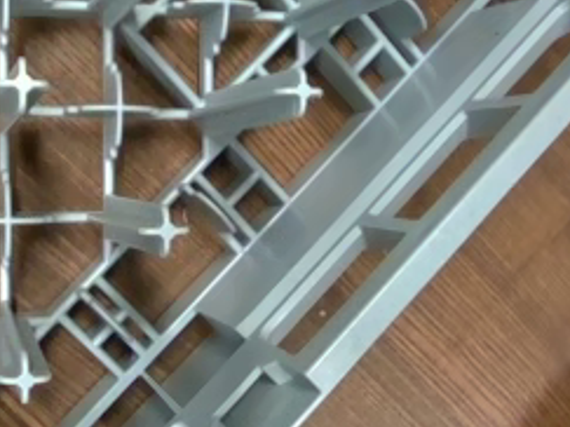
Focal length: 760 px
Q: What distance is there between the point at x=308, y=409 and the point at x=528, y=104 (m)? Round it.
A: About 0.11 m.
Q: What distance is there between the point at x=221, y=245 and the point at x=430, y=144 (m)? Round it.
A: About 0.09 m.
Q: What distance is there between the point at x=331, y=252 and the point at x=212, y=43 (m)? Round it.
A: About 0.09 m.
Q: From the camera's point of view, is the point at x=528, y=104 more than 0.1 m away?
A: Yep.
